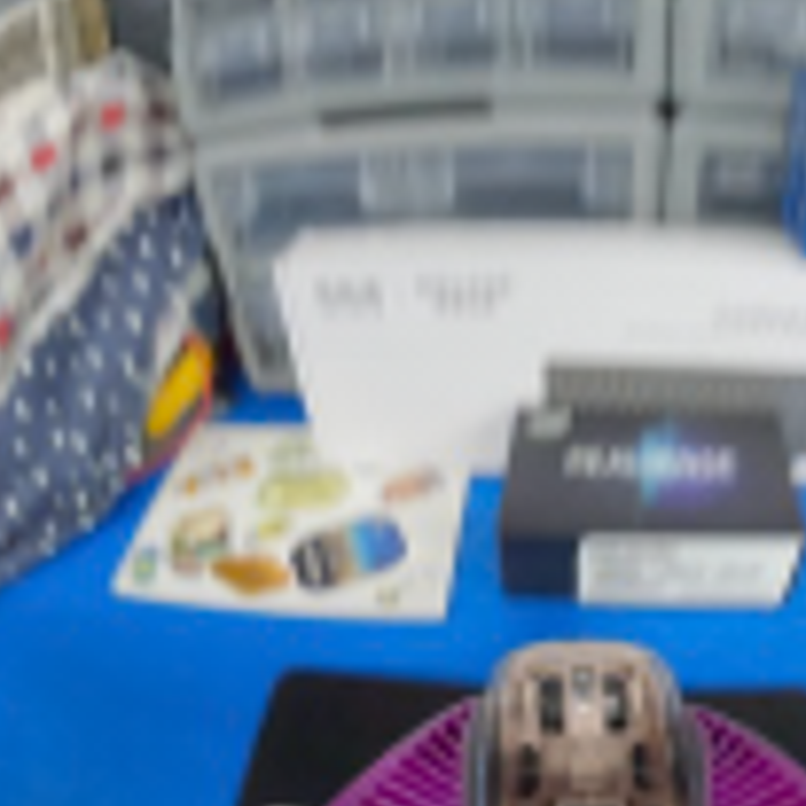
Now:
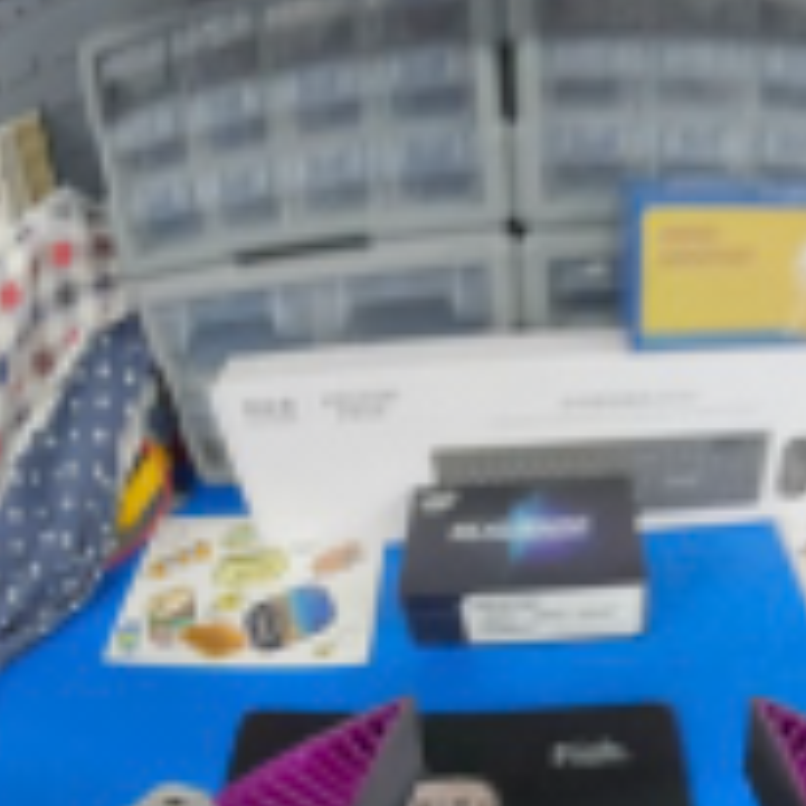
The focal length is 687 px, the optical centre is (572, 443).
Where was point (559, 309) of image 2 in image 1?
[707, 211]
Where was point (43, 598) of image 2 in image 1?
[48, 512]
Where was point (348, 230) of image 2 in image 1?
[465, 92]
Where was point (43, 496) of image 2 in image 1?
[57, 390]
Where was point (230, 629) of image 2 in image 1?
[272, 564]
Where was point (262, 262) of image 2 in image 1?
[353, 124]
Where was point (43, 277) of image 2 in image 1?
[85, 141]
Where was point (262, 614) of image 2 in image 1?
[312, 547]
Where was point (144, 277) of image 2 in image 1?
[207, 140]
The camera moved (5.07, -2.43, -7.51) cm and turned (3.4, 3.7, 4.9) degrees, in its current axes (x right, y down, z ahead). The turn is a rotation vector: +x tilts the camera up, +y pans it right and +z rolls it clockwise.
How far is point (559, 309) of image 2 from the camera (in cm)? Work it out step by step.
Same point in image 1: (707, 211)
Lens distortion: too large to triangulate
Estimated depth ≈ 44.8 cm
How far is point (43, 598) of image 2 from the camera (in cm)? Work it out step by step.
Same point in image 1: (48, 512)
Lens distortion: too large to triangulate
Estimated depth ≈ 38.8 cm
